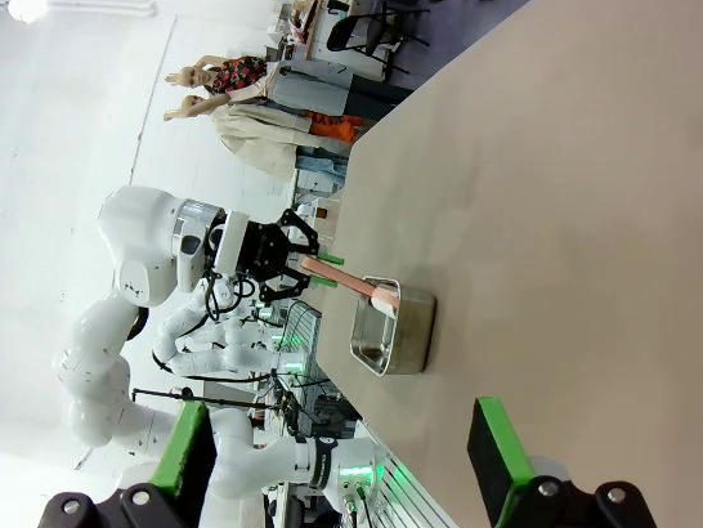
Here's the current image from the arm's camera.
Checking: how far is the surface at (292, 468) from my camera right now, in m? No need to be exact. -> 0.98 m
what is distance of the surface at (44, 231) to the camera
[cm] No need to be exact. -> 382 cm
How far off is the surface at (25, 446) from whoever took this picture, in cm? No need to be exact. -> 366 cm
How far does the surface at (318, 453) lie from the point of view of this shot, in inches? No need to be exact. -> 40 in
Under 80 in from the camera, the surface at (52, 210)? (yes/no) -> No
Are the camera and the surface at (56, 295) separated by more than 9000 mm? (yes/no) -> No
